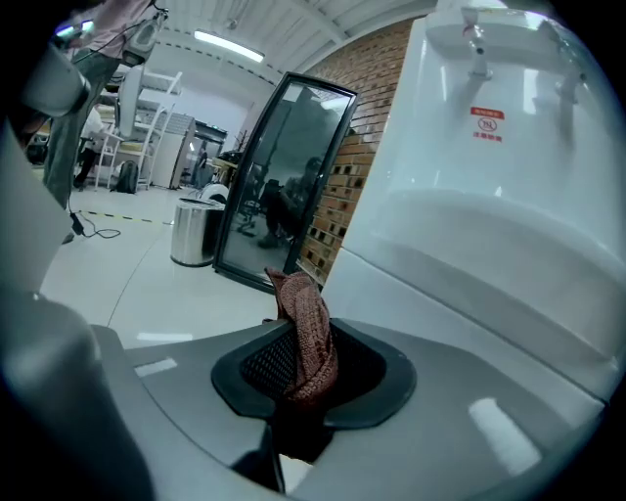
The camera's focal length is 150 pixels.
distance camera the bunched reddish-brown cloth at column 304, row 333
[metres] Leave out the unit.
0.081
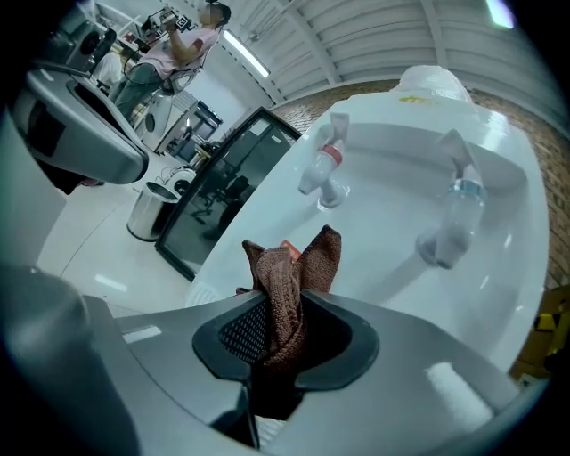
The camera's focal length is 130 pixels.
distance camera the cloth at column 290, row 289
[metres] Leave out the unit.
0.087
